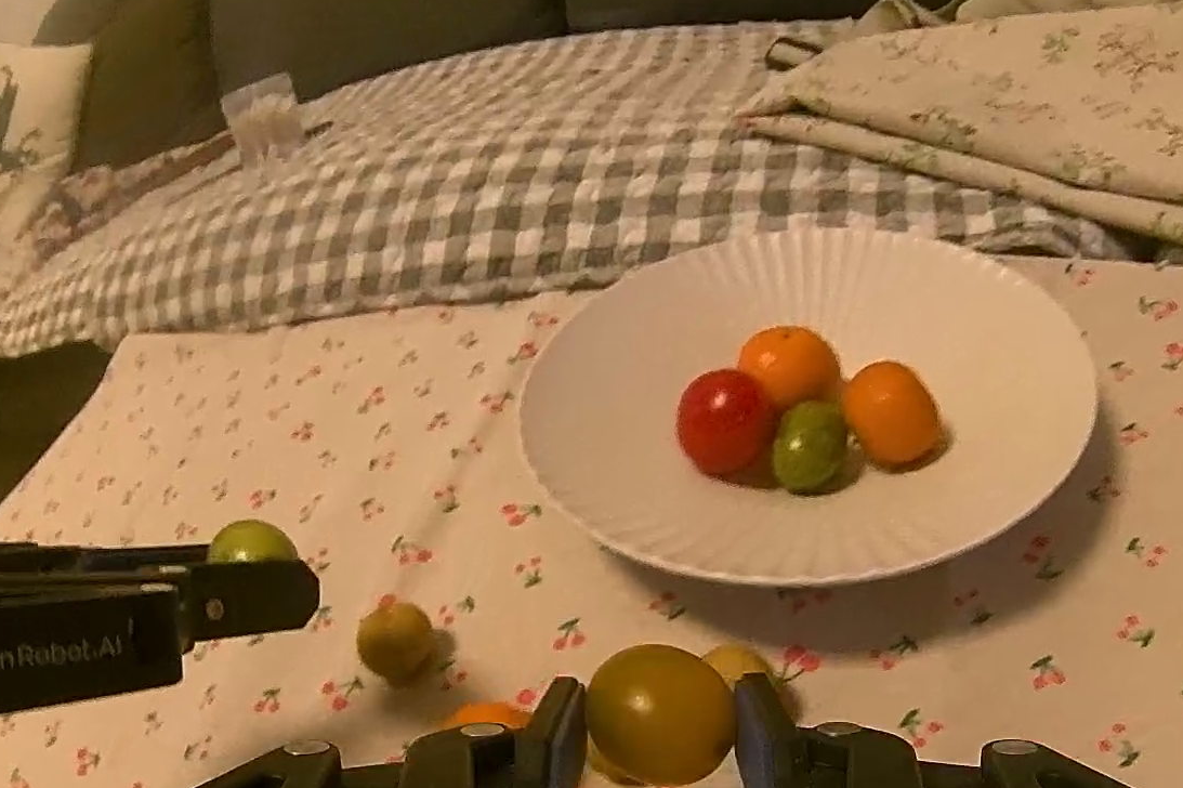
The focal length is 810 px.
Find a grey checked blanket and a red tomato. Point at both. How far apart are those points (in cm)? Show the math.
Grey checked blanket: pixel (468, 184), depth ≈ 46.7 cm
Red tomato: pixel (725, 421), depth ≈ 28.3 cm
Offset across the image ≈ 22.2 cm
Depth offset = 46.7 - 28.3 = 18.4 cm
Straight-line distance = sqrt(offset across the image^2 + depth offset^2) = sqrt(22.2^2 + 18.4^2) = 28.8 cm
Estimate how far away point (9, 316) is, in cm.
65.3
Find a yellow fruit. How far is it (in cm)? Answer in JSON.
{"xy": [394, 639], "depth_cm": 26.1}
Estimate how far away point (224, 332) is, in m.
0.521
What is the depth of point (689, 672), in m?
0.130
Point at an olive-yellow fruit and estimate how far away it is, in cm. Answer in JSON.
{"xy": [658, 714], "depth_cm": 12.5}
